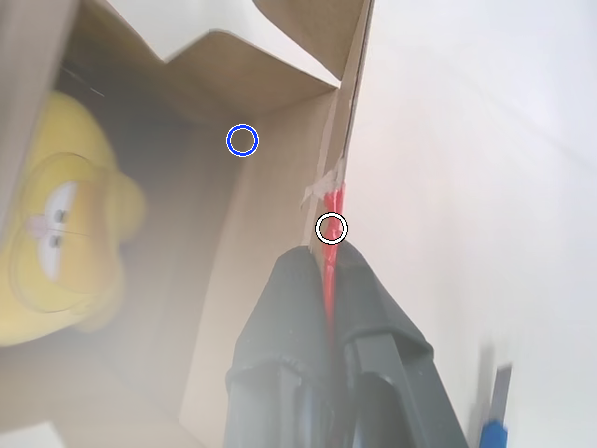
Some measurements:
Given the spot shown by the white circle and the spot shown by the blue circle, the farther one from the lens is the spot shown by the blue circle.
